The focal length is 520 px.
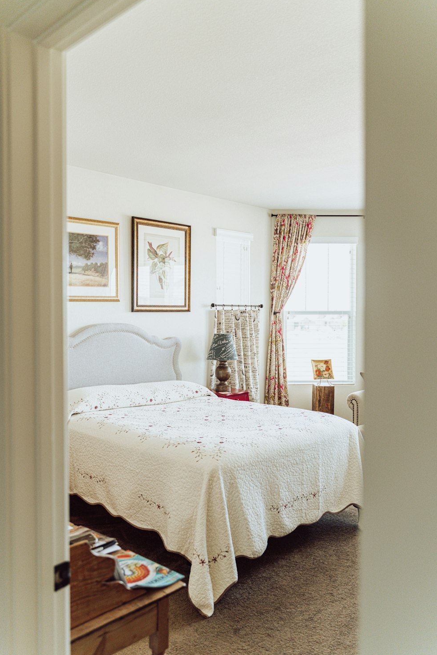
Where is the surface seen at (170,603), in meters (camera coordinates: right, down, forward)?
(-0.24, 1.37, 2.59)

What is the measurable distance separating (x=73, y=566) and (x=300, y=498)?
203 cm

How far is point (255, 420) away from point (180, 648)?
1595 mm

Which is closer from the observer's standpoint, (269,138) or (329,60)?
(329,60)

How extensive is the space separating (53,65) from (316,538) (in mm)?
3153

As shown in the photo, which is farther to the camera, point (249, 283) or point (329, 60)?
point (249, 283)

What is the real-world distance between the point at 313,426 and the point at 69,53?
2.51 metres

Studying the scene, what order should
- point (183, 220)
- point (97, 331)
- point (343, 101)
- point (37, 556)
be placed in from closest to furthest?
point (37, 556), point (343, 101), point (97, 331), point (183, 220)

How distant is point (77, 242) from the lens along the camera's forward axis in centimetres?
440

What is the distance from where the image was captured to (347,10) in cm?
213

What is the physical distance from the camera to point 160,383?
4.55m

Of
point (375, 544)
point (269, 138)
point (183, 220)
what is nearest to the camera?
point (375, 544)

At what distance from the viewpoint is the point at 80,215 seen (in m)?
4.42

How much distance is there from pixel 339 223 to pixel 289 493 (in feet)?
13.3

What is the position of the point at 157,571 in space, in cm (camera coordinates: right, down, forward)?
(-19, 75, 161)

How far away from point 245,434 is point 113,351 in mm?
1850

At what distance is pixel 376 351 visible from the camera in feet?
1.92

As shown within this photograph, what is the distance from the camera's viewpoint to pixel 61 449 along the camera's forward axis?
43.8 inches

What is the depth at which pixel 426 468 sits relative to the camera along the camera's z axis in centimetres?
55

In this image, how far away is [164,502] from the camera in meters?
2.74

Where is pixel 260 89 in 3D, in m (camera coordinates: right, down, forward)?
(0.23, -1.29, 2.84)

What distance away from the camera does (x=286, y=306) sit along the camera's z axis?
20.6 ft

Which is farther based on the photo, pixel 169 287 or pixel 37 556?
pixel 169 287
